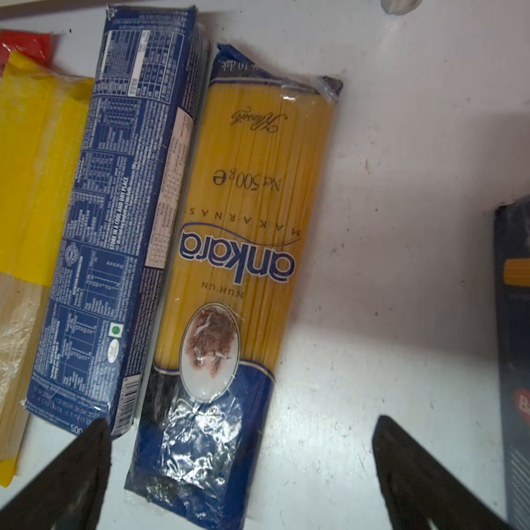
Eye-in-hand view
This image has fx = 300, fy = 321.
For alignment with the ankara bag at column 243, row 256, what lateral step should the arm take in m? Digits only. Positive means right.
0.006
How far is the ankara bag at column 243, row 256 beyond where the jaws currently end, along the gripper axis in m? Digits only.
0.101
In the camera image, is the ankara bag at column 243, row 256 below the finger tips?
no
